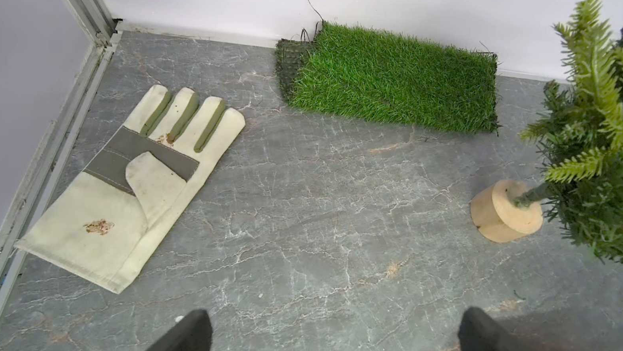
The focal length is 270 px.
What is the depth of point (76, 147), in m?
0.346
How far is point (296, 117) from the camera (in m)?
0.427
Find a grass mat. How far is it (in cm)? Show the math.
Location: (390, 78)
Edges: (275, 59), (497, 95)
Apparent size = √((497 - 275)² + (95 - 59)²) = 225 px
True size ≈ 38.5 cm
Distance from the camera = focal length × true size / apparent size = 270 × 38.5 / 225 = 46.2 cm
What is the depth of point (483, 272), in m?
0.375
